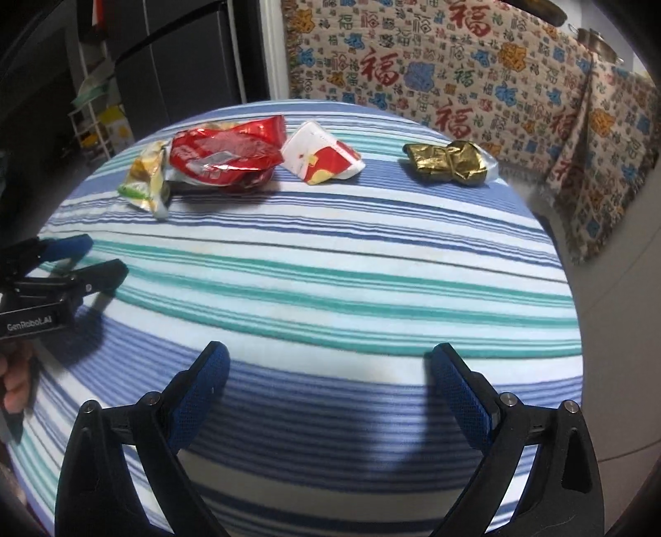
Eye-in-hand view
As far as I can tell, the surface at (x=284, y=350) is 12 cm from the camera.
Out of the surface at (x=371, y=421) and the surface at (x=408, y=252), closest to the camera is the surface at (x=371, y=421).
Along the camera's viewing axis, the surface at (x=148, y=373) is 11 cm out.
The camera is separated from the surface at (x=400, y=184) by 20 cm.
The distance between the lens and the surface at (x=505, y=196) is 20 cm.
The z-distance from the camera to the surface at (x=280, y=240) is 16 cm.
